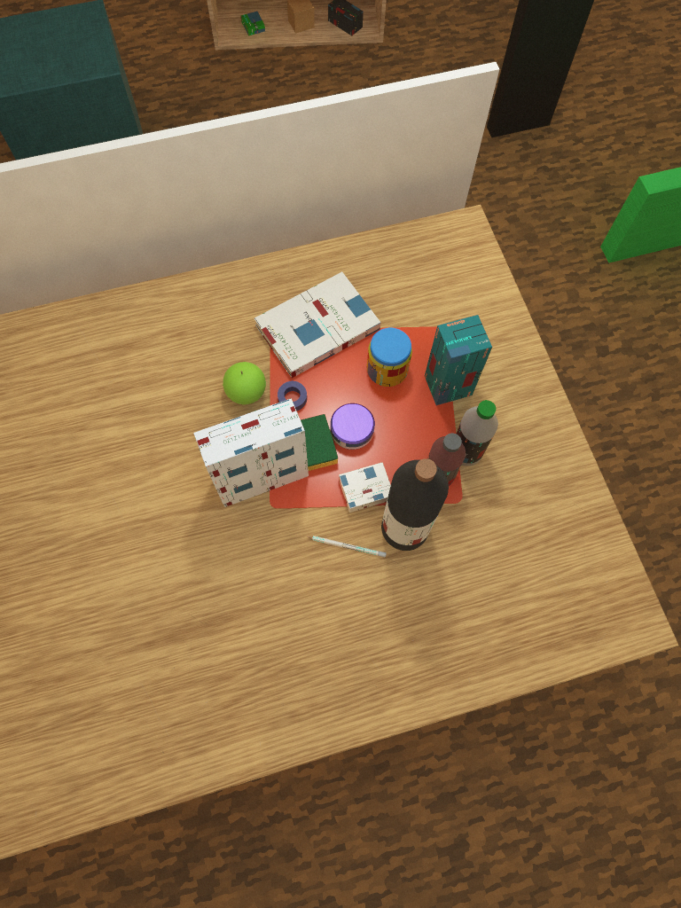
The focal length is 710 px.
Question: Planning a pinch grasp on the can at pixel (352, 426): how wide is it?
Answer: 8 cm

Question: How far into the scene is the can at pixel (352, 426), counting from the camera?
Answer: 135 cm

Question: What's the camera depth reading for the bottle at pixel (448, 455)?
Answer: 122 cm

